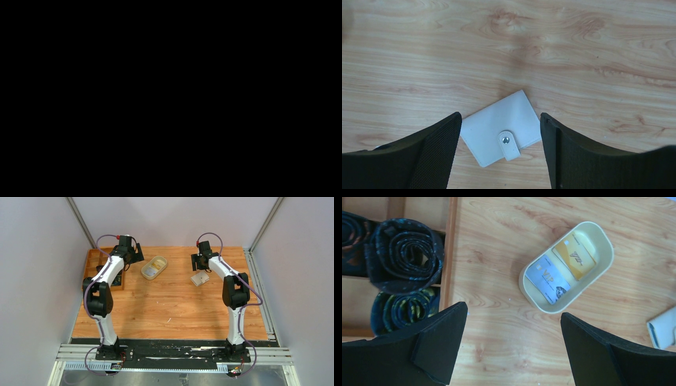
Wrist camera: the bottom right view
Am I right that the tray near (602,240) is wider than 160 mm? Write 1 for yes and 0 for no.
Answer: 0
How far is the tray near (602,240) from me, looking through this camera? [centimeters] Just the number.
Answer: 33.0
